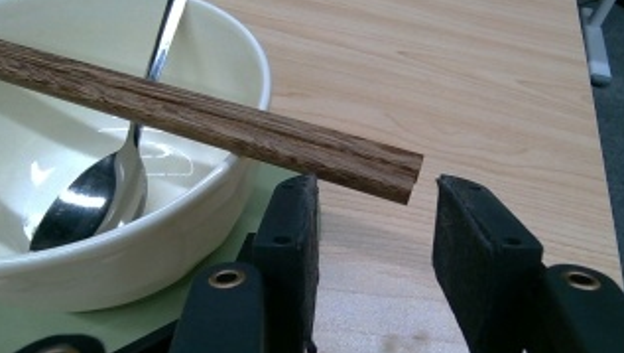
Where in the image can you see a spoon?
[87, 206]

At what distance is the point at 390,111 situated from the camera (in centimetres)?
23.4

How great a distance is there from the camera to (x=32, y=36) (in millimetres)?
165

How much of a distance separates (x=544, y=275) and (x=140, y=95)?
107 mm

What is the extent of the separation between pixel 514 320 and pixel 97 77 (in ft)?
0.399

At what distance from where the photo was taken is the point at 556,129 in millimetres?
229

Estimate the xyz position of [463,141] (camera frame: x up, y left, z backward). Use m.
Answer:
(0.018, -0.080, -0.220)

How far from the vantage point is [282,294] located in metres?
0.075

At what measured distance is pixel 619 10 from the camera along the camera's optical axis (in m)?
1.707

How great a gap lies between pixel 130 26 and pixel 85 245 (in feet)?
0.363

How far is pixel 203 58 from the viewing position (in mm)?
170

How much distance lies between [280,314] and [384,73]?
8.08 inches

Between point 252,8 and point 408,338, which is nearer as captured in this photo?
point 408,338

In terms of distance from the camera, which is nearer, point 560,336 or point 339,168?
point 560,336

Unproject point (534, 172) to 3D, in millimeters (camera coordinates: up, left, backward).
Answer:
(2, -112, -207)

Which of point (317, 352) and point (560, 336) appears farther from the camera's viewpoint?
point (317, 352)

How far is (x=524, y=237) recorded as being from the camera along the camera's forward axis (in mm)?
72

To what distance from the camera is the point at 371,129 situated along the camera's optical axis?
0.224 meters
